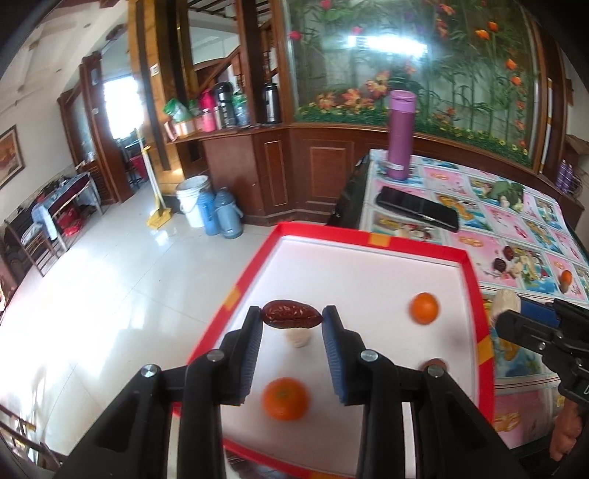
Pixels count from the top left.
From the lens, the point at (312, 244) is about 30.2 centimeters away.
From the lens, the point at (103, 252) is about 171.6 centimeters away.
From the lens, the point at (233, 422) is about 14.2 centimeters away.
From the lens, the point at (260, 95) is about 125.2 centimeters away.
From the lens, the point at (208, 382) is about 6.3 centimeters away.
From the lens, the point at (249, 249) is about 153.8 centimeters away.
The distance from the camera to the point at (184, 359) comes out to 94.3 centimeters.
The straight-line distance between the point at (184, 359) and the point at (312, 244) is 99.7 centimeters.
